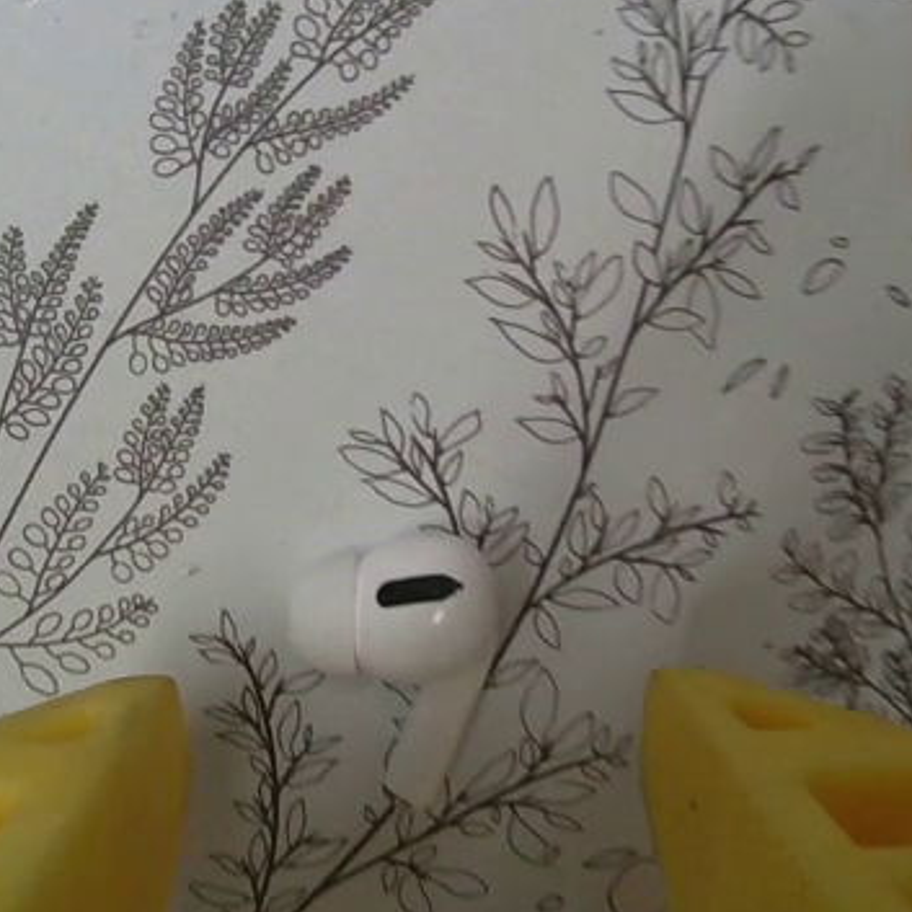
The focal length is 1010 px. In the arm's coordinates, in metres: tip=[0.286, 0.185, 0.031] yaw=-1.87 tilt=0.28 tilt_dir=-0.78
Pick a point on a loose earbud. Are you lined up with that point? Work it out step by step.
Loose earbud: at (396, 613)
Going straight down, the gripper lands at: (392, 638)
Gap right in the picture ≈ 0.000 m
Gap up in the picture ≈ 0.002 m
Picture right, in the arm's axes = (cos(yaw), sin(yaw)) = (cos(-1.87), sin(-1.87)) = (-0.295, -0.956)
Picture up, in the arm's axes = (-sin(yaw), cos(yaw)) = (0.956, -0.295)
Move = gap right · picture right + gap up · picture up = 0.000 · (-0.295, -0.956) + 0.002 · (0.956, -0.295) = (0.002, -0.001) m
Target = tip + move = (0.286, 0.185) + (0.002, -0.001) = (0.288, 0.184) m
Length of the move = √(0.002² + (-0.001)²) = 0.002 m
Lined up (within 0.02 m)? 0.002 < 0.02, so yes
